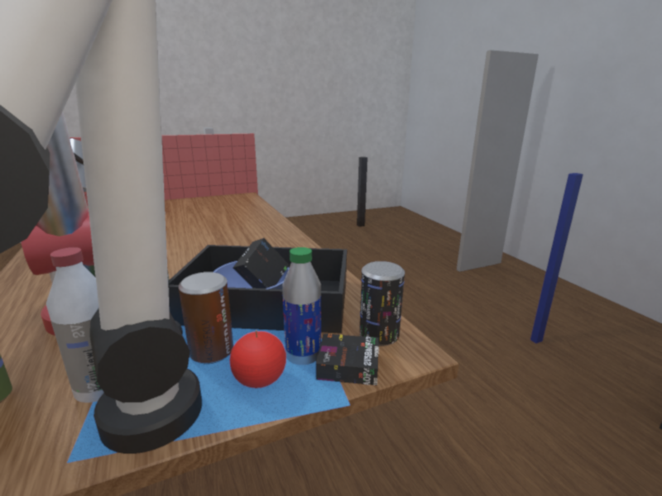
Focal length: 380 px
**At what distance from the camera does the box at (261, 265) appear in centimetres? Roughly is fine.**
69 cm

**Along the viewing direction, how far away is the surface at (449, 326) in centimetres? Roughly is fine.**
214 cm

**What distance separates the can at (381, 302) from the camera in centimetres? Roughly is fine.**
56 cm

